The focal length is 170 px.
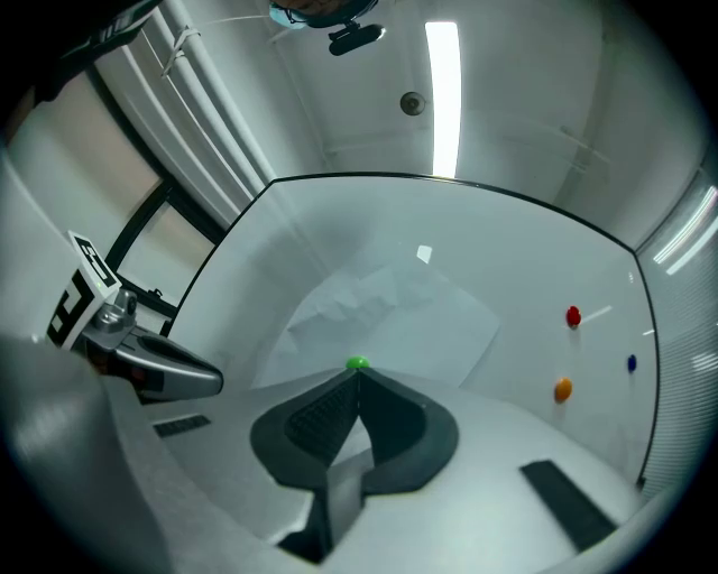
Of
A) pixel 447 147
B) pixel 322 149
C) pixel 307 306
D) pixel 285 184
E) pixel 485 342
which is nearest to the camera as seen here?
pixel 485 342

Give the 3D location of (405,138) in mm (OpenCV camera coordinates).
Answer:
(460, -1464, 1359)

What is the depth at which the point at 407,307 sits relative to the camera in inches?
8.20

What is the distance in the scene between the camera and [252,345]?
0.23m

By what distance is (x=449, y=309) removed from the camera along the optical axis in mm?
195

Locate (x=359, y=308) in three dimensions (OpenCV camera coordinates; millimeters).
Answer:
(0, 33, 221)

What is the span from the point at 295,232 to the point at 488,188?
42.1cm

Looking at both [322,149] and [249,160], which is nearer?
[249,160]

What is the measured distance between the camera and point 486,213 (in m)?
0.25

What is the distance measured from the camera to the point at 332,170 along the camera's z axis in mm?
1946

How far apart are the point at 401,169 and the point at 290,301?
6.652ft

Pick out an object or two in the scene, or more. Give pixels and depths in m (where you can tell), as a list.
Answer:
- green magnet (357, 364)
- paper (393, 308): 0.212 m

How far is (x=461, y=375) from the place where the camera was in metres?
0.16

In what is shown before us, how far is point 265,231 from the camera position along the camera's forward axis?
357 millimetres

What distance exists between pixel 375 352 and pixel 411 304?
75mm

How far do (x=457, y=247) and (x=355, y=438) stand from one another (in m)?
0.29

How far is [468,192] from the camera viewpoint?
28.9cm

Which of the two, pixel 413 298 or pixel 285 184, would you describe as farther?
pixel 285 184
